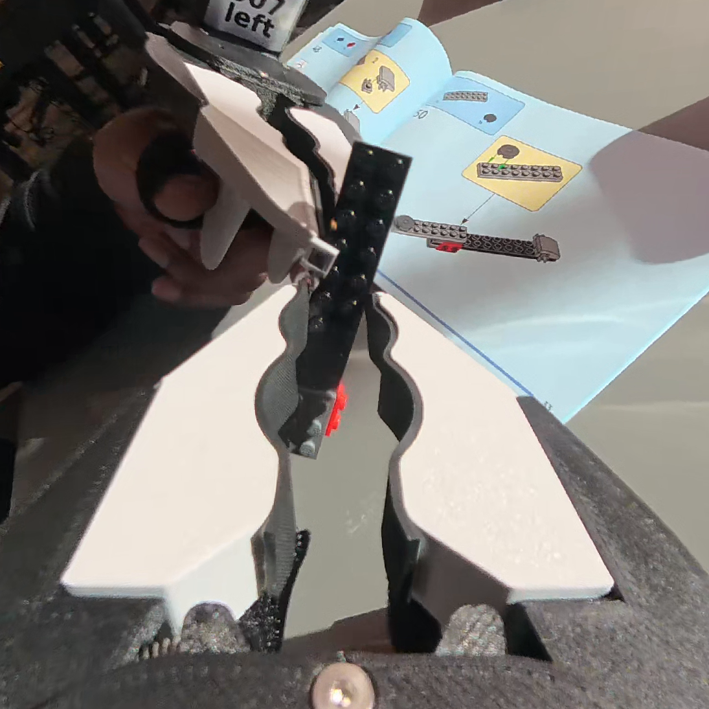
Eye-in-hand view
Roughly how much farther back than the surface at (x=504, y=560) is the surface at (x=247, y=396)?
The surface at (x=247, y=396) sits 0.024 m further back.

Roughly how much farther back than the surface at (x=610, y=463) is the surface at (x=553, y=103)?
The surface at (x=553, y=103) sits 0.091 m further back.

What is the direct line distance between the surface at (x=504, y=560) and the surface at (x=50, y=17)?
1.805 m

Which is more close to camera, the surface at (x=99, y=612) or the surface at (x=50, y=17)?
Pretty sure it's the surface at (x=99, y=612).

